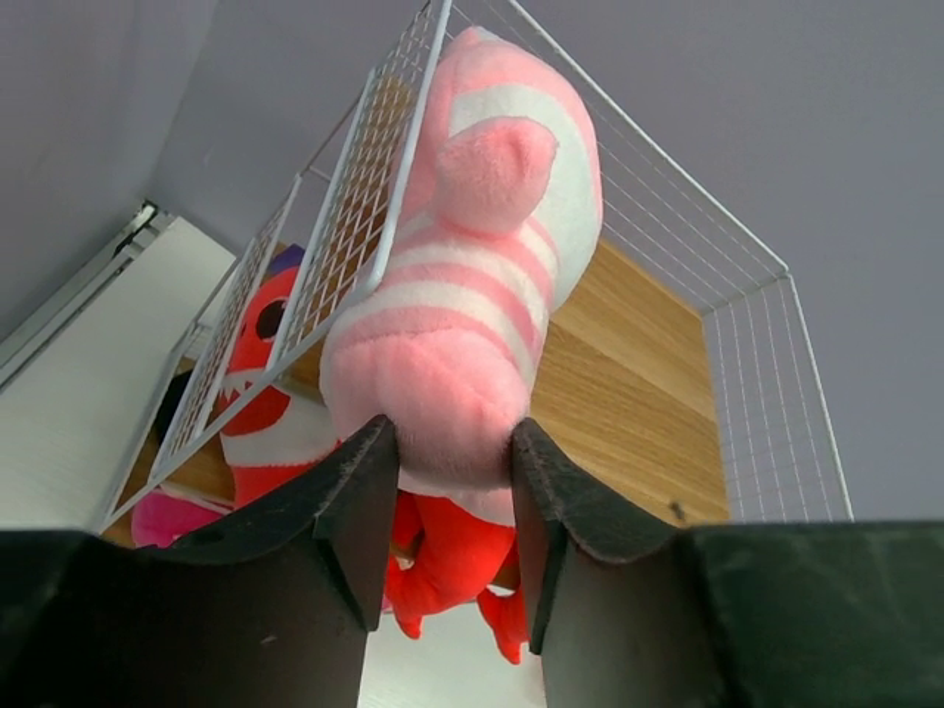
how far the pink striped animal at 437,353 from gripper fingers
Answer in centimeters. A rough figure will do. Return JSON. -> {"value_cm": 2}
